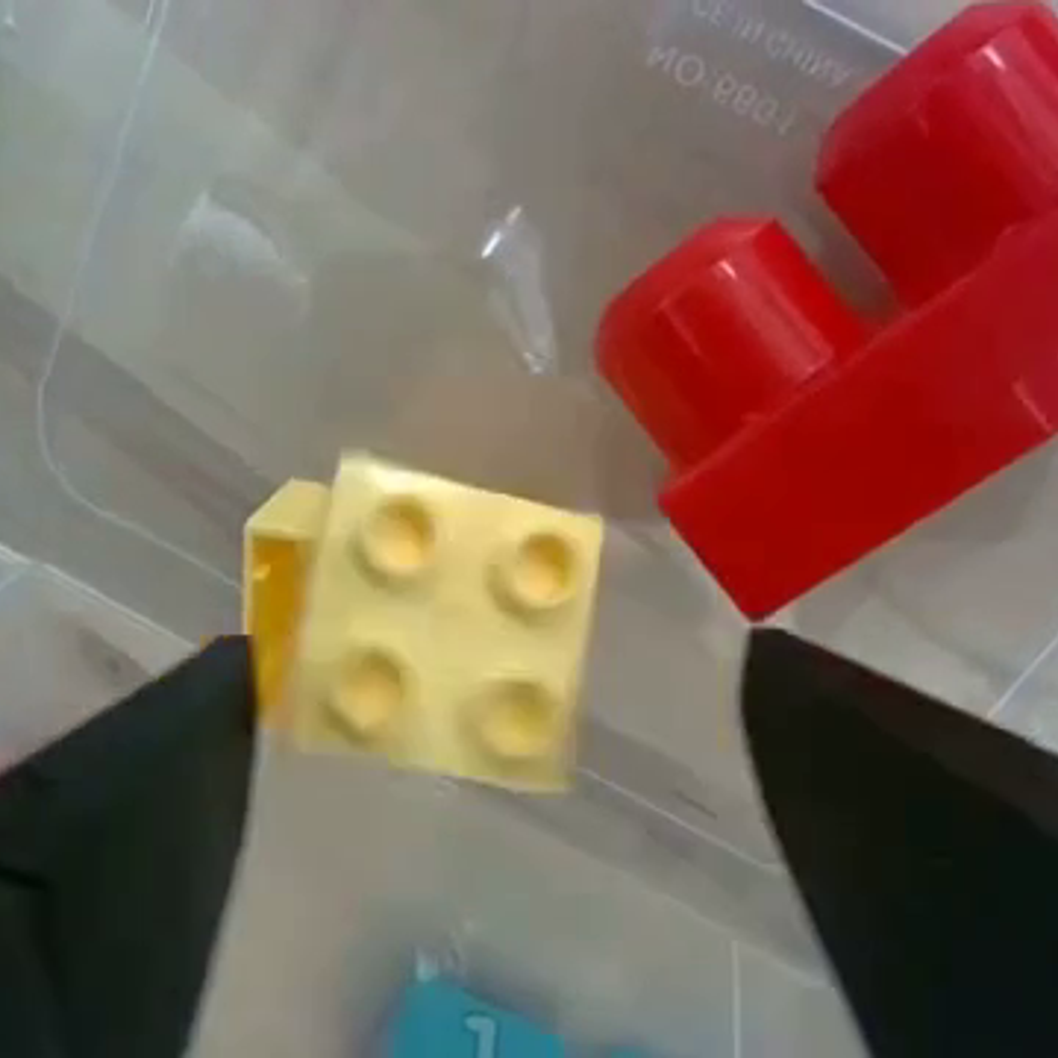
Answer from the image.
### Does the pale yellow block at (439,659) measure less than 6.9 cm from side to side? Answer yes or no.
yes

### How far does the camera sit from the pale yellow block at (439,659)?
The camera is 0.103 m from the pale yellow block at (439,659).

